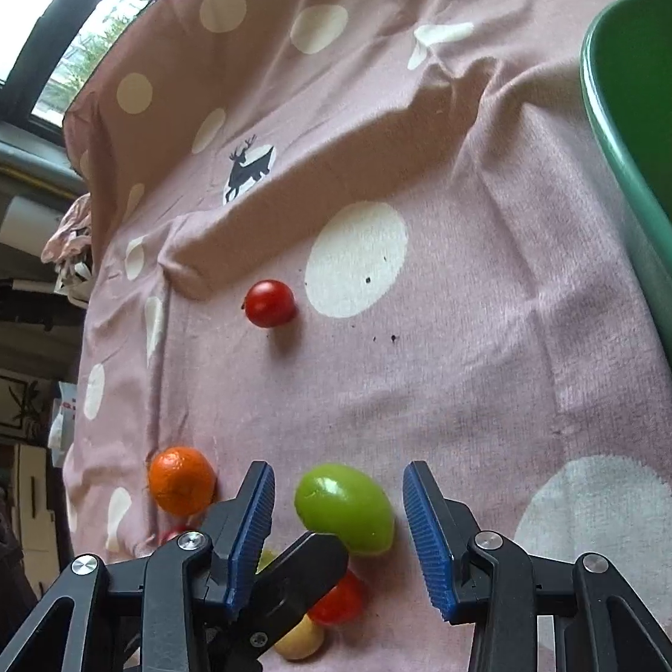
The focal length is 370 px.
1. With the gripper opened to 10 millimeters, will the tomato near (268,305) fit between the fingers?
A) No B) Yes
A
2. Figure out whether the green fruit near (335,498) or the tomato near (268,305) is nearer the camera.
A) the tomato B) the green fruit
B
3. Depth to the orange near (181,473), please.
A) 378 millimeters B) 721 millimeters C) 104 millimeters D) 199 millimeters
D
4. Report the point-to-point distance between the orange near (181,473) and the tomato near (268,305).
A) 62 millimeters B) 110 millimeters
B
